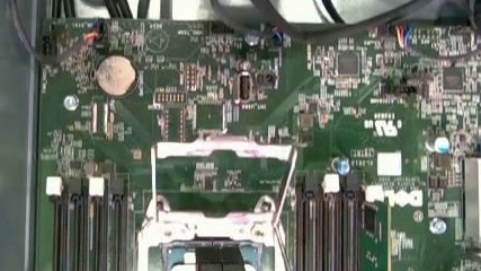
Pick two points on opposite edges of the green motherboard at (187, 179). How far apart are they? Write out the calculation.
Actual size ≈ 22.6 cm
Opposite edges: (39, 177), (464, 185)
Apparent size = √((464 − 39)² + (185 − 177)²) = 425 px
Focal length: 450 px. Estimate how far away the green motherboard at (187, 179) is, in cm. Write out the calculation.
Distance from the camera = focal length × actual size ÷ apparent size = 450 × 22.6 ÷ 425 = 23.9 cm
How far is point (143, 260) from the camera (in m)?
0.228
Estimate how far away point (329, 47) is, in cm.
23.9
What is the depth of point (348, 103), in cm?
23.8
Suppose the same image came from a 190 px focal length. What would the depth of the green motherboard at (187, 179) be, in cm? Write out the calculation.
Distance from the camera = focal length × actual size ÷ apparent size = 190 × 22.6 ÷ 425 = 10.1 cm
